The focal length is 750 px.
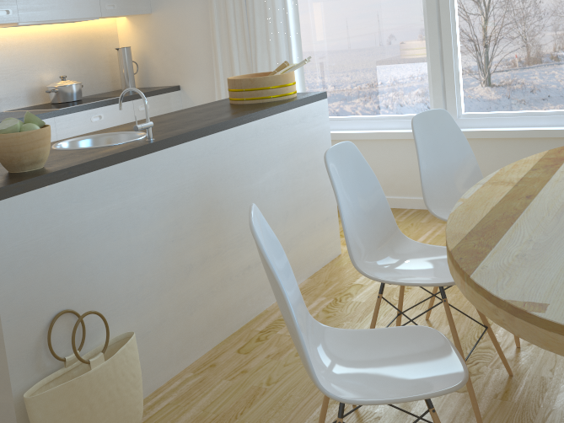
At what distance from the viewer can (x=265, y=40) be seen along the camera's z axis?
5340mm

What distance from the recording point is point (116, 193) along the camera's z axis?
2707 millimetres

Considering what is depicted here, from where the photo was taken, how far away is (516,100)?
481cm

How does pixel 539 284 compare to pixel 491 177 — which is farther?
pixel 491 177

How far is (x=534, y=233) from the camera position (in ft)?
6.80

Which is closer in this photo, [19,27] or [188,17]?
[19,27]

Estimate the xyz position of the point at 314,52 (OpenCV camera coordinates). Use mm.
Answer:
(236, -1157, 5388)

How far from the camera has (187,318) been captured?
3.13m

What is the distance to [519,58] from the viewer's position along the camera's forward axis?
4.73 meters

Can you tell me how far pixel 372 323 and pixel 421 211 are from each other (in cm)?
256

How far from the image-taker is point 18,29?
5173mm

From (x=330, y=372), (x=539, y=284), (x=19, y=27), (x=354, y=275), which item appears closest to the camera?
(x=539, y=284)

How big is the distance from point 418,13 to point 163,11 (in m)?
2.07

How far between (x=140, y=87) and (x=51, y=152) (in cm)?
338

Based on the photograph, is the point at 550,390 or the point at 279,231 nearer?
the point at 550,390

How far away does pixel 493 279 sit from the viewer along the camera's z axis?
1771 mm

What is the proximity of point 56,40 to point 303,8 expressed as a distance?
1.90 m

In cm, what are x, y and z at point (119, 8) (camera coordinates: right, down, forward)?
(-125, -156, 554)

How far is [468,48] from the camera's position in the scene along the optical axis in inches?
191

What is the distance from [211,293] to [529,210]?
147 cm

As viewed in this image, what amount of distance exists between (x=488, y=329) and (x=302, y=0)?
10.6ft

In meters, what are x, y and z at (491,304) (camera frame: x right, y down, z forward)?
(0.45, 0.20, 1.70)

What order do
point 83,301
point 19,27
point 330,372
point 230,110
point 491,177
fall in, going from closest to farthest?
point 330,372
point 83,301
point 491,177
point 230,110
point 19,27
